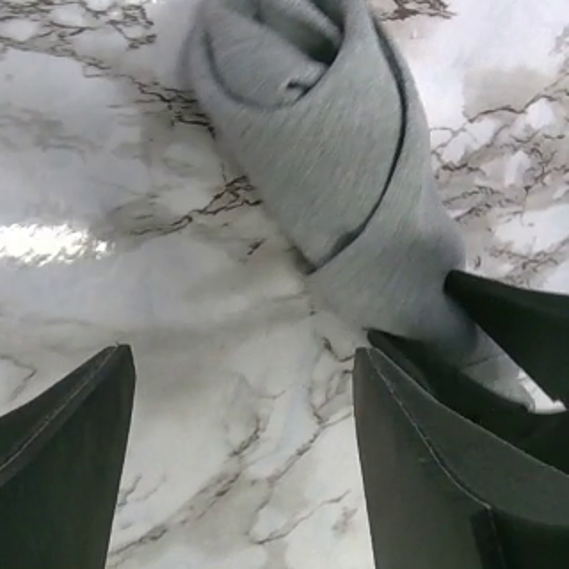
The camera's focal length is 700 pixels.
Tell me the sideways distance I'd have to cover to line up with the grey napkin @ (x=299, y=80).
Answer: 0.014 meters right.
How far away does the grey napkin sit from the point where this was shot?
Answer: Approx. 0.194 meters.
